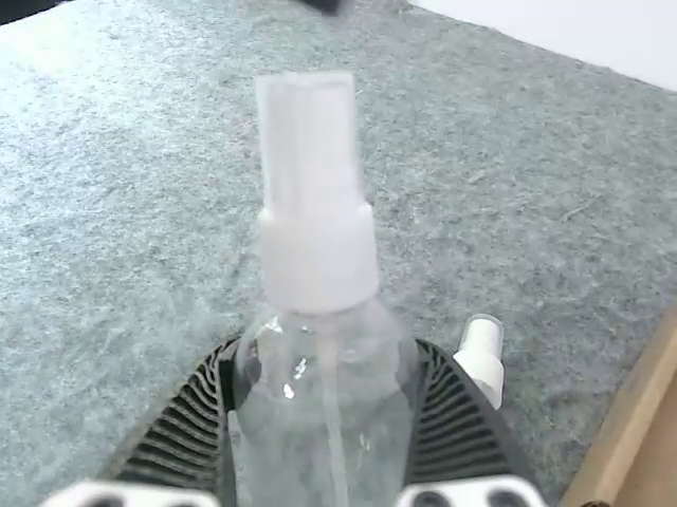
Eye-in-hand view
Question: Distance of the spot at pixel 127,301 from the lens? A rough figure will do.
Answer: 10 inches

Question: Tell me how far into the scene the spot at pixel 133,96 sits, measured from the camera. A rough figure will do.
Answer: 15 inches

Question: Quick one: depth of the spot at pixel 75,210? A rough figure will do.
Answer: 12 inches

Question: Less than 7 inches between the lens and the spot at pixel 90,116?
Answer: No

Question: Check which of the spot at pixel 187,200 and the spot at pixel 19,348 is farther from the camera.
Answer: The spot at pixel 187,200

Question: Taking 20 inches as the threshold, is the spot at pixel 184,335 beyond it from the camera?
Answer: No

